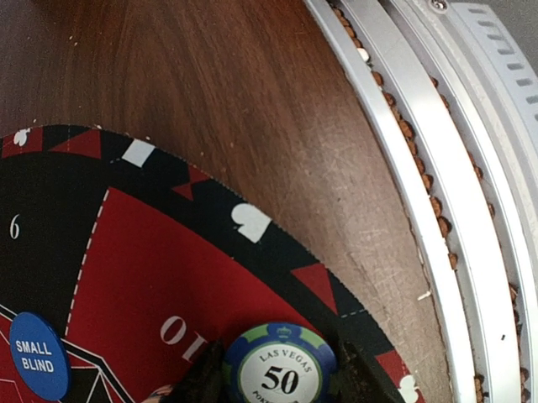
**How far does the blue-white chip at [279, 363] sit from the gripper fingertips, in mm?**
11

